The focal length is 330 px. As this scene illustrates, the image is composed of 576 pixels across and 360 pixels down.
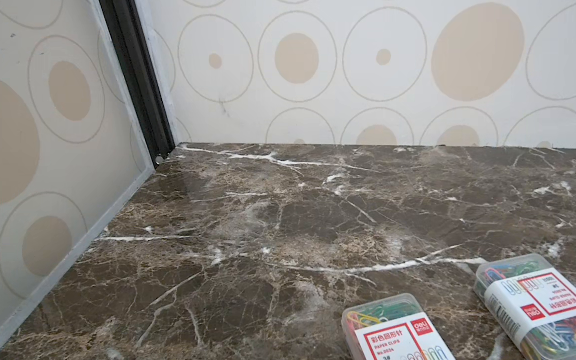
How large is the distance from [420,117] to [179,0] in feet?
1.13

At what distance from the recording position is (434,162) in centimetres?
39.9

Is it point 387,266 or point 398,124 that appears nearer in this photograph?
point 387,266

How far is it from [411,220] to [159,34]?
39.2 cm

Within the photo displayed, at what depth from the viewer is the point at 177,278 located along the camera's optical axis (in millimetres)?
276

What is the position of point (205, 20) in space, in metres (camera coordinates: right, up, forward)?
(-0.104, 0.189, 0.449)

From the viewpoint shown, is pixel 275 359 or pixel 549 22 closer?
pixel 275 359

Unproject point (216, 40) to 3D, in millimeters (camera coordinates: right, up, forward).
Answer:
(-94, 169, 458)

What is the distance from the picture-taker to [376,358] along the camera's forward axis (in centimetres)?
18.1

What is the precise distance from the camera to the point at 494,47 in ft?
1.34

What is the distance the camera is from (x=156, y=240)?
0.32 metres

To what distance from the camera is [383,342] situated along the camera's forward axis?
0.618 feet

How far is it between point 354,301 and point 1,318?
0.32 metres

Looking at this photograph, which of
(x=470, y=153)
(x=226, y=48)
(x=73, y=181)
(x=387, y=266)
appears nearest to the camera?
(x=387, y=266)

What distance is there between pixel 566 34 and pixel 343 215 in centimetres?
33.7

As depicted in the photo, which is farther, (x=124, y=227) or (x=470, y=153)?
(x=470, y=153)

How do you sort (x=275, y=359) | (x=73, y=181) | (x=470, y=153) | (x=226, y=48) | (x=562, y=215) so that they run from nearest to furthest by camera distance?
1. (x=275, y=359)
2. (x=562, y=215)
3. (x=73, y=181)
4. (x=470, y=153)
5. (x=226, y=48)

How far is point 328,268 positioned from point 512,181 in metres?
0.24

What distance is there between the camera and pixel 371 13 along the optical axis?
414 millimetres

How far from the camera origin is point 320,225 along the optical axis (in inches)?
12.55

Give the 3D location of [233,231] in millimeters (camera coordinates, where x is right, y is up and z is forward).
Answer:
(-52, -47, 321)

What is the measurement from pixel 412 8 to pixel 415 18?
11 millimetres

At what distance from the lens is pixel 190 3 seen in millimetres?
442
